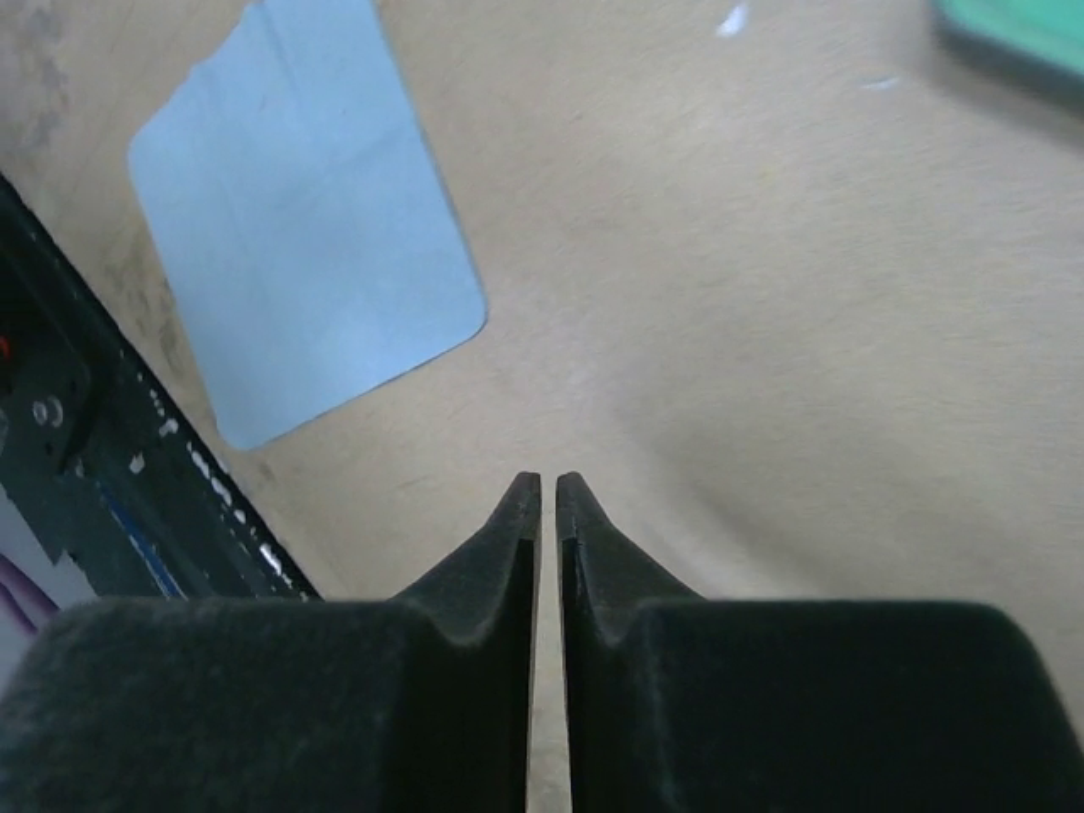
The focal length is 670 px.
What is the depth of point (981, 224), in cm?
13.8
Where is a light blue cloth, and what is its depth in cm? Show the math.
Position in the image: (322, 275)
Opposite edges: (228, 40), (363, 392)
Size in the image = sqrt((363 - 228)^2 + (392 - 40)^2) = 377 px
True size ≈ 13.5 cm
Depth = focal length * true size / size in the image = 670 * 13.5 / 377 = 24.0 cm
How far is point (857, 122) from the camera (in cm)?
14.6
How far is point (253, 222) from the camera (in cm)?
24.0
